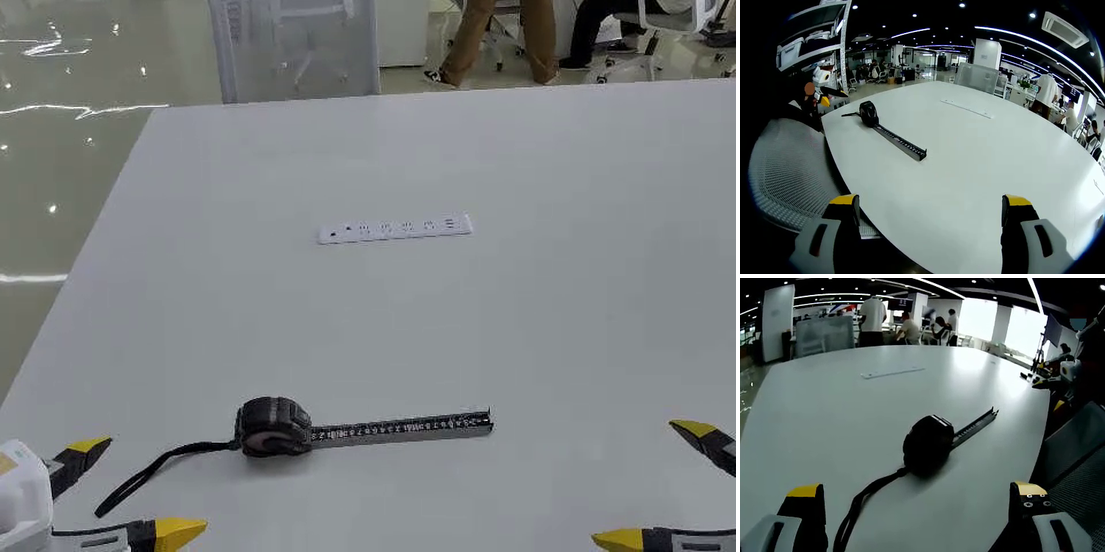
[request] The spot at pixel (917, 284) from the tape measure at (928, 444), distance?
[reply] They're about 243.6 in apart.
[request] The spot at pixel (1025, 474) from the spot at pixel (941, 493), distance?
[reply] They're about 7.5 in apart.
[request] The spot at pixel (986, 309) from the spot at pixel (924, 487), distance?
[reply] They're about 243.5 in apart.
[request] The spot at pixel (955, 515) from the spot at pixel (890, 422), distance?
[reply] They're about 9.3 in apart.
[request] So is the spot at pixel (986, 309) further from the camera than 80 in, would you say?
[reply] Yes.
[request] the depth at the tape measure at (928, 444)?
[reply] It's about 8.6 in away.
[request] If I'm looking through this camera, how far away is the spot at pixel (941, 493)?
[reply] Maybe 8.7 in.
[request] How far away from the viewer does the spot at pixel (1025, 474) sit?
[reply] Approximately 10.2 in.
